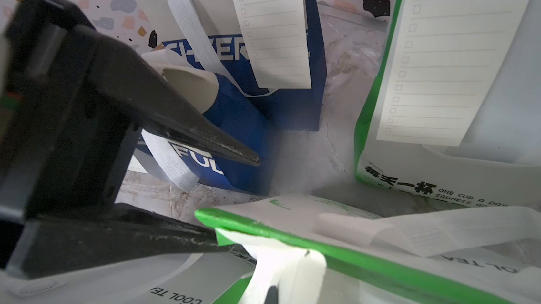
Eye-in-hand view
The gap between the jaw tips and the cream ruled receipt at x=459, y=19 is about 19.3cm.
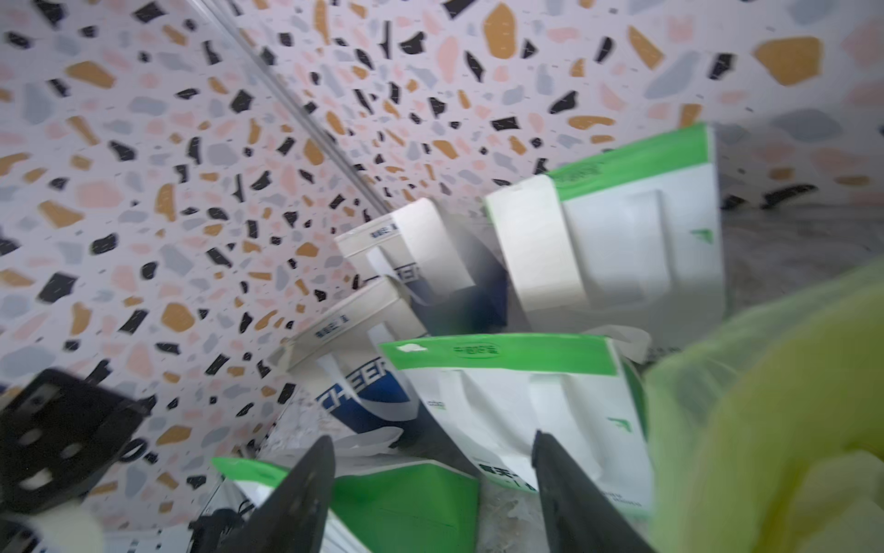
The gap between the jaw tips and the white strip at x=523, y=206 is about 27.6cm.
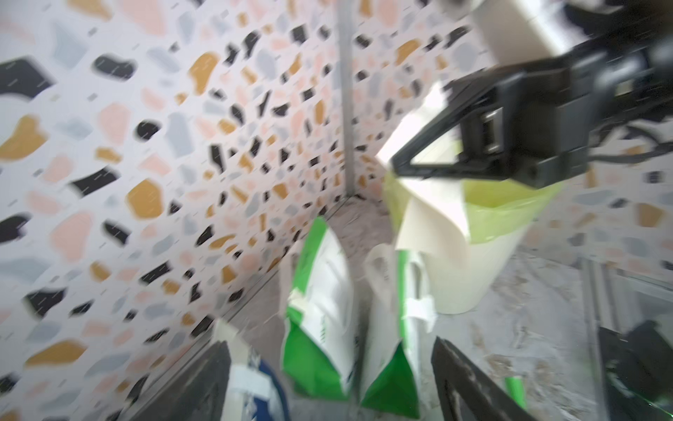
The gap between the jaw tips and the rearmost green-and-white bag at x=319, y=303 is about 25.2cm.
